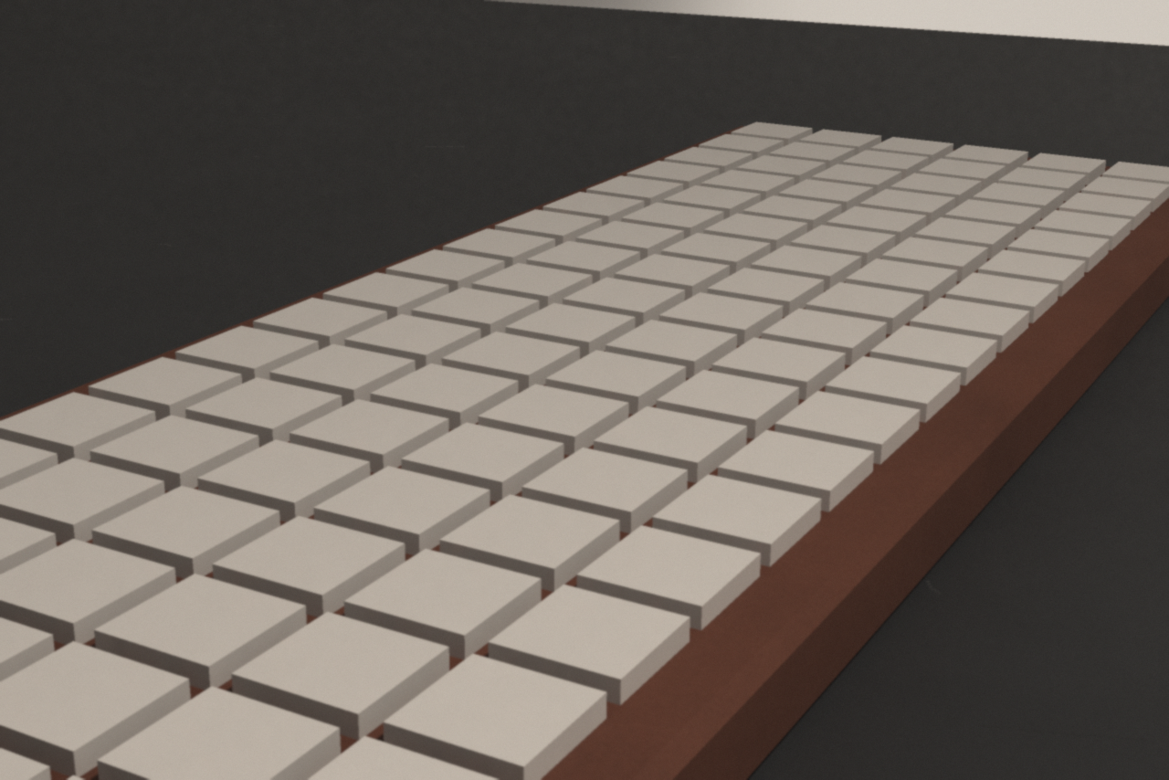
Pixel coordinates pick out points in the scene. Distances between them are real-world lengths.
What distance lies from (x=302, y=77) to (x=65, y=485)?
0.420 meters

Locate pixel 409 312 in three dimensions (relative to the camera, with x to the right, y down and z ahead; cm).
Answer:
(-3.1, -1.3, 30.2)

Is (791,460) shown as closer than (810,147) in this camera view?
Yes

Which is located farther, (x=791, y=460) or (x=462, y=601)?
(x=791, y=460)

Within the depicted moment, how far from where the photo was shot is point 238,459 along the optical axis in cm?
23.1

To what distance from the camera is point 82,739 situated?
0.164 m

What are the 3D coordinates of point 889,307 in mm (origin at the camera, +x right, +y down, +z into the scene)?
(53, -14, 300)

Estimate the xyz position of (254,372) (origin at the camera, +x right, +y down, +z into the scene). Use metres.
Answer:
(-0.051, -0.003, 0.267)

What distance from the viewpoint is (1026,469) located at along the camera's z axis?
0.903 feet

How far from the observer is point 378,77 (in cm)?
62.3

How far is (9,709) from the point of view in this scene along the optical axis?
0.170 m

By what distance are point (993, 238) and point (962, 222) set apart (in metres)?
0.014

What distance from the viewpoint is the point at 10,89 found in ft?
1.951

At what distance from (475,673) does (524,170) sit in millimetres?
315

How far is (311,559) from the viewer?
0.664 feet

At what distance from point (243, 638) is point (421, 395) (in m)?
0.078

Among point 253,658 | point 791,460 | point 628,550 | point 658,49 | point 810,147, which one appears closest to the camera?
point 253,658

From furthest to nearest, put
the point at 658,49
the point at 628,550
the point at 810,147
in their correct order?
the point at 658,49
the point at 810,147
the point at 628,550

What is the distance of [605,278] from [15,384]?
0.108 metres

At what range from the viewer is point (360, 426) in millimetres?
243

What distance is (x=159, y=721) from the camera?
0.550 feet

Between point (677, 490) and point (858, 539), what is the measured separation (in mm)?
25
